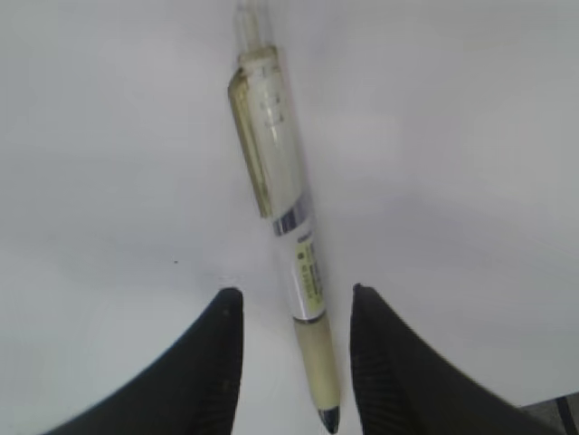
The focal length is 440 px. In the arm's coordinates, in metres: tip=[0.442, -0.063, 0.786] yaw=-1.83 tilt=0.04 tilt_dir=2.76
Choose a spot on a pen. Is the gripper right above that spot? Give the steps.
Pen: pixel (285, 246)
Going straight down, the gripper lands at: (297, 281)
Offset right in the image ≈ -0.004 m
Offset up in the image ≈ 0.011 m
Image right, in the arm's axes = (cos(yaw), sin(yaw)) = (cos(-1.83), sin(-1.83)) = (-0.256, -0.967)
Image up, in the arm's axes = (-sin(yaw), cos(yaw)) = (0.967, -0.256)
Move = offset right × image right + offset up × image up = -0.004 × (-0.256, -0.967) + 0.011 × (0.967, -0.256) = (0.012, 0.001) m
Target = tip + move = (0.442, -0.063) + (0.012, 0.001) = (0.454, -0.062) m
Length of the move = √(0.012² + 0.001²) = 0.012 m
Lined up (within 0.02 m)? 0.012 < 0.02, so yes
